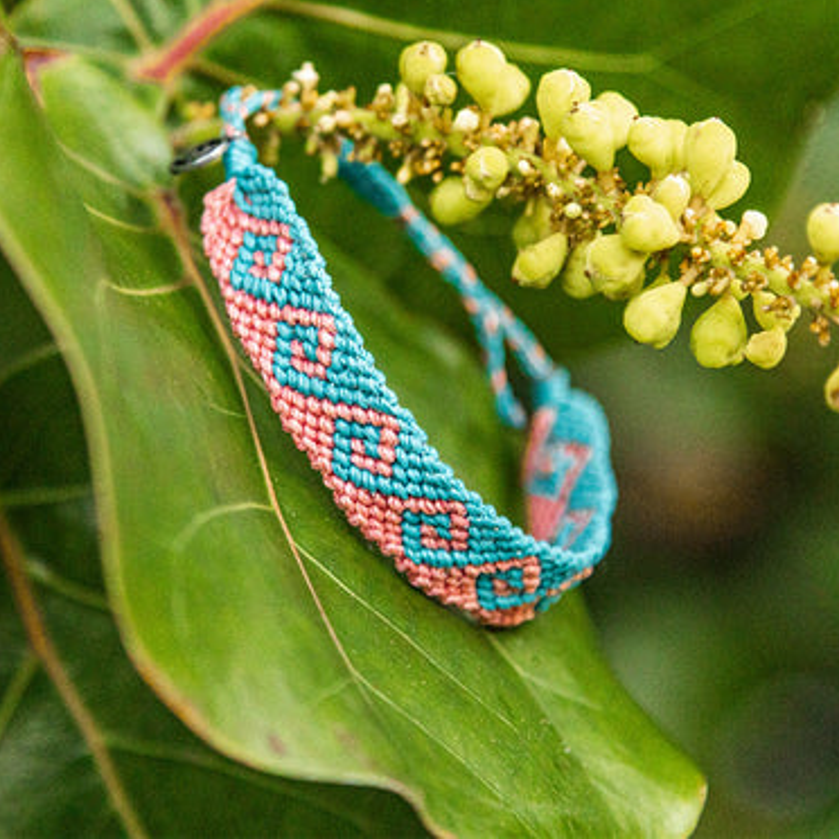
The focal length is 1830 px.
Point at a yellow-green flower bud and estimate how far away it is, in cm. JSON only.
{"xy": [709, 154], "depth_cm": 20.3}
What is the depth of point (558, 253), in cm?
21.0
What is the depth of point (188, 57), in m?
0.265
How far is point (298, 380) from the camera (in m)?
0.211
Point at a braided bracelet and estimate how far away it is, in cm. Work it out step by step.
Location: (373, 413)
Endpoints: (197, 152), (567, 589)
Apparent size = sqrt((567 - 197)^2 + (589 - 152)^2) = 573 px
Physical size: about 6.7 cm
Distance = focal length * physical size / apparent size = 1830 * 6.7 / 573 = 21.4 cm
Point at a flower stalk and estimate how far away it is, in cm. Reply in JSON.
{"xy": [596, 199], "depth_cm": 20.8}
